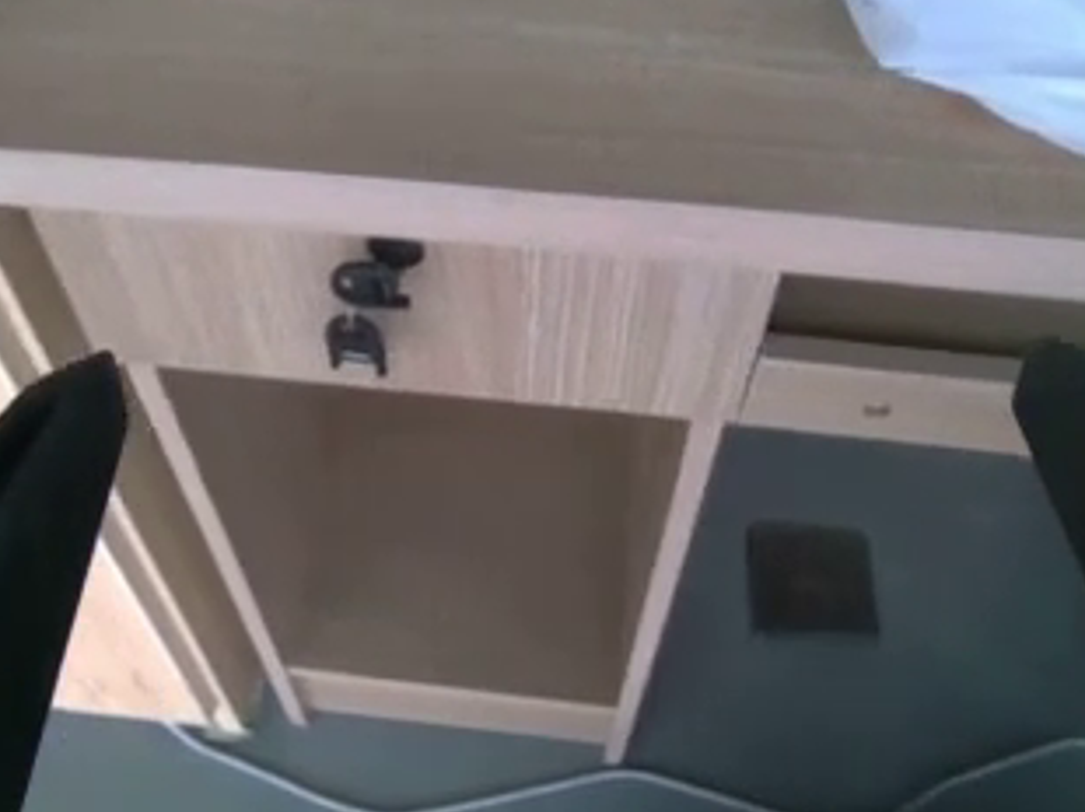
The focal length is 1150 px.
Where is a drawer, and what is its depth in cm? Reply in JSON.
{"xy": [533, 327], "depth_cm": 47.7}
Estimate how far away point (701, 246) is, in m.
0.40
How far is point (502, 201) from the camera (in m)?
0.40
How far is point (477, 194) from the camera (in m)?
0.39
